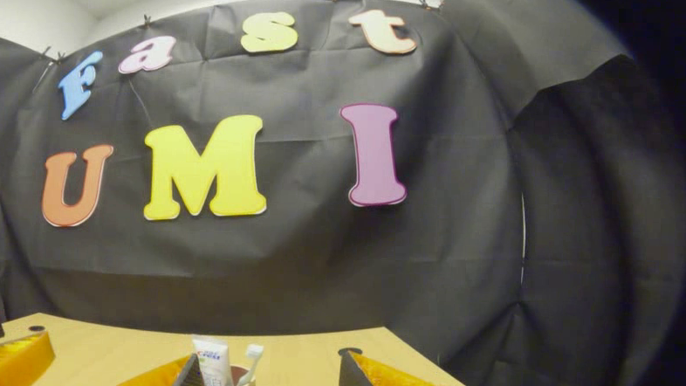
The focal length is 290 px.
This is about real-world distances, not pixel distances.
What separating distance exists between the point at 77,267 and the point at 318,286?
78.4cm

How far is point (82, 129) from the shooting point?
0.71 meters

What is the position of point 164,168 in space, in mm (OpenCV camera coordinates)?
(-519, -99, 705)

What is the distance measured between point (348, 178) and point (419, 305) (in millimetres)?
415

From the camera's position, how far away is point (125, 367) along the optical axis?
316 millimetres

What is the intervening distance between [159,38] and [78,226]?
0.95 m

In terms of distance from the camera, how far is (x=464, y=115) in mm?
741

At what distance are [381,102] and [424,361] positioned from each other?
732 millimetres

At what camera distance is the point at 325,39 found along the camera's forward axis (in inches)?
34.09

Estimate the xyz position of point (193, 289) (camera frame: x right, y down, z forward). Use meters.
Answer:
(-0.385, 0.284, 0.611)

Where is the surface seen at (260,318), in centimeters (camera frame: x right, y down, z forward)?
(-20.4, 37.1, 63.8)

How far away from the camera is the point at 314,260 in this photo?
0.68 m

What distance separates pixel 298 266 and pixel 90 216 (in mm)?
709

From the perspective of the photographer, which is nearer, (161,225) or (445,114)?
(161,225)

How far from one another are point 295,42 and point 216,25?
363mm

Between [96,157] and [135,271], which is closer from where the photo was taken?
[135,271]

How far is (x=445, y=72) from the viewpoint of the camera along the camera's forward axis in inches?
30.68

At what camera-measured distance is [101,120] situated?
0.73 meters

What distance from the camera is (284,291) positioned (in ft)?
2.17

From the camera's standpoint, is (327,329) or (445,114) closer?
(327,329)

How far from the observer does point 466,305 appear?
63.6 cm
